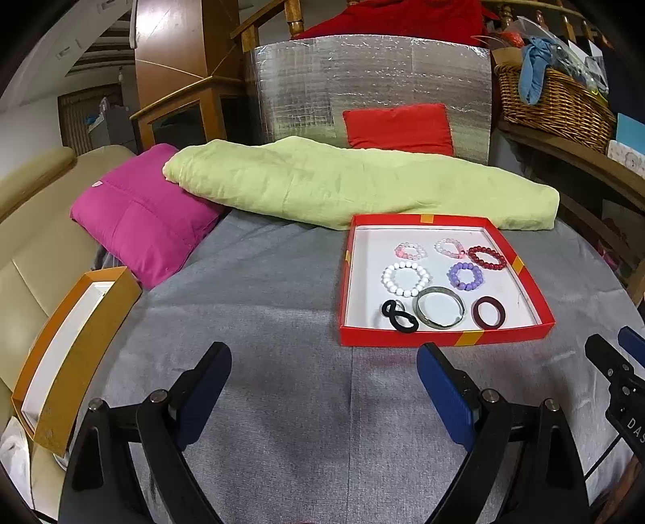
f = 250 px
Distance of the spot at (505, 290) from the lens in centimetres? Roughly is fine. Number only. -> 28
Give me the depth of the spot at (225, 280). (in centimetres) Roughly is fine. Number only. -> 37
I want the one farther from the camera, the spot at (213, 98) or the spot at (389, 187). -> spot at (213, 98)
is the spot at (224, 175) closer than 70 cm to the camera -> Yep
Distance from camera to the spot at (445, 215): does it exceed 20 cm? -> Yep
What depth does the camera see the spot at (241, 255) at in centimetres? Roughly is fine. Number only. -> 42
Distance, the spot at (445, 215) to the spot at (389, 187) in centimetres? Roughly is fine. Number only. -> 12
